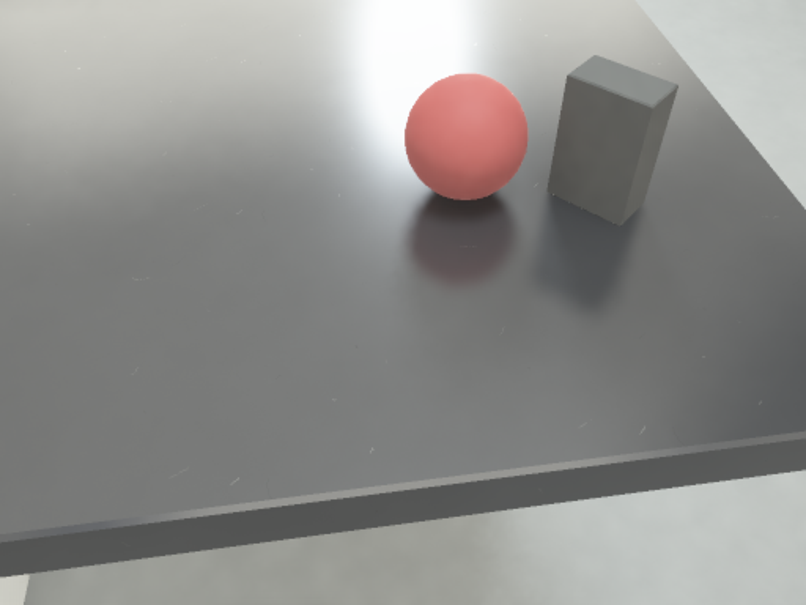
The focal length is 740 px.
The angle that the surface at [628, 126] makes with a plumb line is 0 degrees.
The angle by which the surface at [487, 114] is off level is 38 degrees.
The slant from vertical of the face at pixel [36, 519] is 90 degrees.
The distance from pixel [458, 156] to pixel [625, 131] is 8 cm.
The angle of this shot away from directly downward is 44 degrees.
